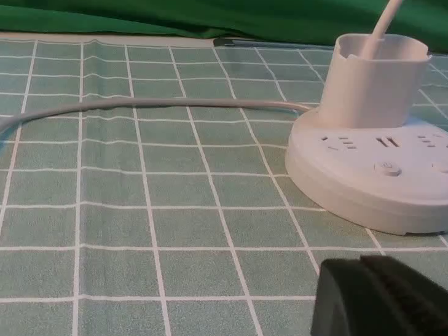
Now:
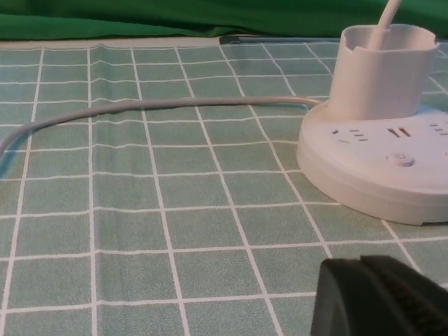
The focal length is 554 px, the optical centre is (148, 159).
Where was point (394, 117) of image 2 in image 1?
[383, 126]
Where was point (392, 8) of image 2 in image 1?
[387, 18]
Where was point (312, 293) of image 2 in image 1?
[296, 297]
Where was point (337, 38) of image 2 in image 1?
[330, 46]
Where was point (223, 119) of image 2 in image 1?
[213, 120]
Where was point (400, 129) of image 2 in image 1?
[389, 139]
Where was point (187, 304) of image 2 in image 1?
[169, 302]
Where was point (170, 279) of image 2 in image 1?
[154, 277]
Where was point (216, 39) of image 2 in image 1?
[210, 41]
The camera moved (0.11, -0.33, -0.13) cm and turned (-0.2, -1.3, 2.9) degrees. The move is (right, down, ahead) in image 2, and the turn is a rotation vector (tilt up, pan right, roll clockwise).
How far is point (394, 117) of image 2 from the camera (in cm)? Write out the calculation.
In image 1: (383, 126)
Lens distortion: small
With the camera's turn undone = (383, 126) rotated by (0.2, 1.3, -2.9) degrees = (396, 111)
Parallax in y = 111 − 117 = -6 px, too small to triangulate
Estimated depth ≈ 41.7 cm
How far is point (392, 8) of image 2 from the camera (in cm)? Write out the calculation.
In image 1: (387, 18)
Lens distortion: small
With the camera's turn undone = (387, 18) rotated by (0.2, 1.3, -2.9) degrees = (395, 2)
Parallax in y = 2 − 8 = -6 px, too small to triangulate
Estimated depth ≈ 40.7 cm
